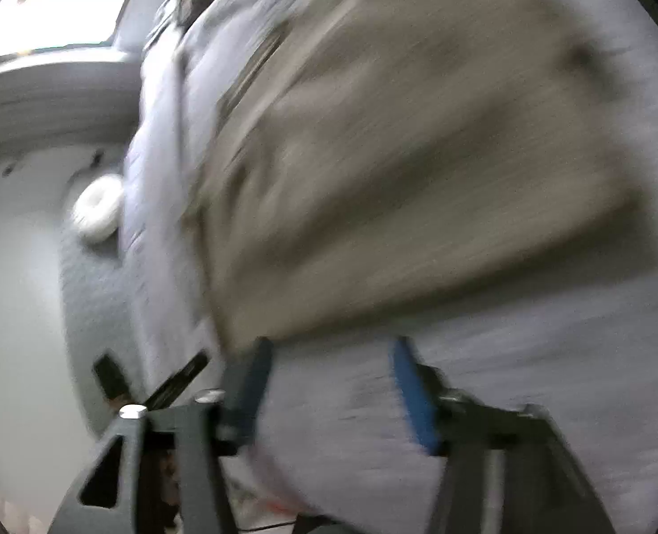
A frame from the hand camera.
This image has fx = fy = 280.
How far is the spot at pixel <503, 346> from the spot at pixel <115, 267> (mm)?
1535
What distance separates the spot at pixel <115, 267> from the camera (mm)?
1094
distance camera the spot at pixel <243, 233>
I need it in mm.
261
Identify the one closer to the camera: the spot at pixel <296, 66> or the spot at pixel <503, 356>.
spot at pixel <503, 356>
